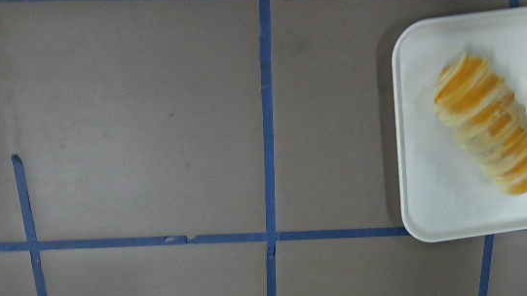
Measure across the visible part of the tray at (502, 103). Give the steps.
Real size ≈ 22.7 cm
Edges: (495, 10), (512, 230)
Apparent size = √((512 - 495)² + (230 - 10)²) = 221 px
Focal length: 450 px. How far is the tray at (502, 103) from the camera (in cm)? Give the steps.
Distance = focal length × real size / apparent size = 450 × 22.7 / 221 = 46.2 cm
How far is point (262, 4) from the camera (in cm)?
41.7
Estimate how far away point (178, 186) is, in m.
0.459
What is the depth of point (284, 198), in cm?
46.9
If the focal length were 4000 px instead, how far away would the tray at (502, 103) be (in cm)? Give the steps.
Distance = focal length × real size / apparent size = 4000 × 22.7 / 221 = 410.9 cm
